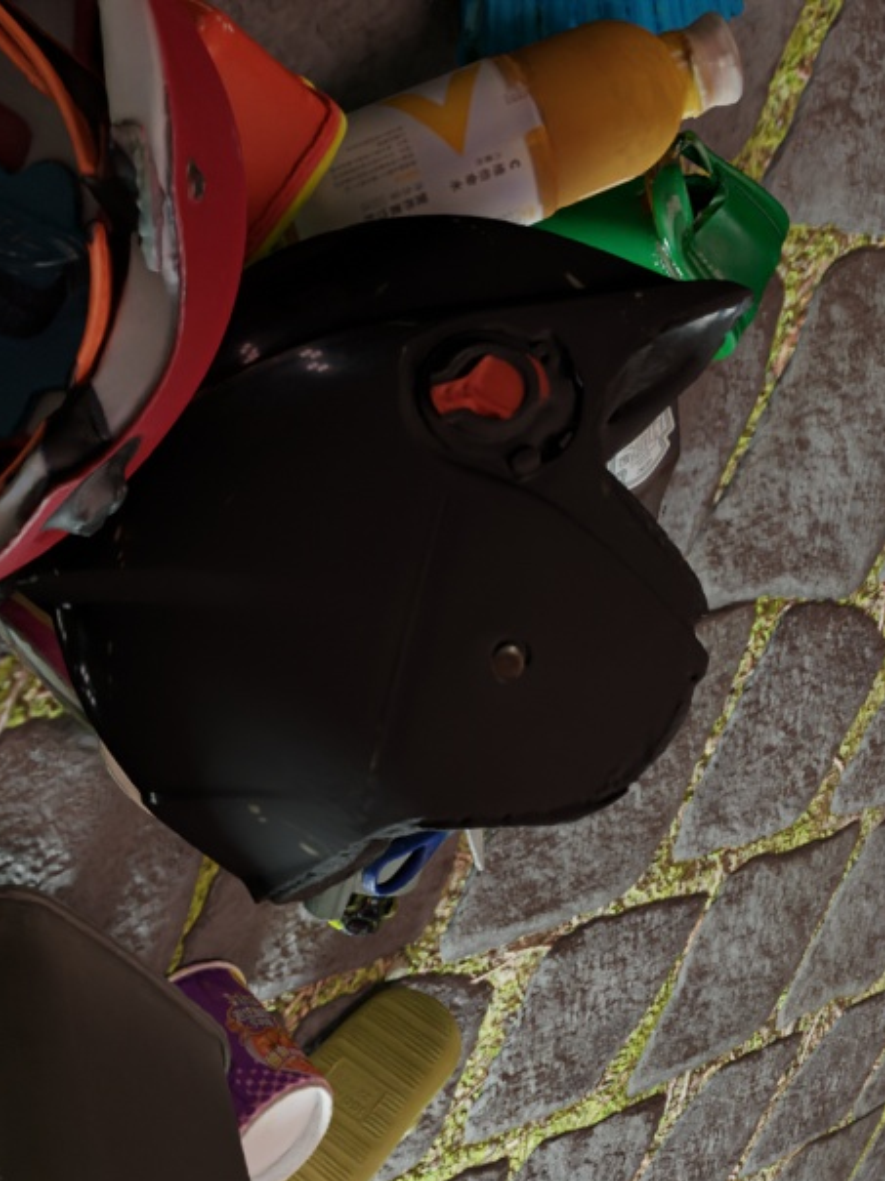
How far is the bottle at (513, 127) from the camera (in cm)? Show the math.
Opposite edges: (294, 216), (741, 66)
True size ≈ 19.1 cm
Apparent size = √((741 - 294)² + (216 - 66)²) = 471 px
Focal length ≈ 1790 px
Distance = focal length · true size / apparent size = 1790 · 19.1 / 471 = 72.6 cm
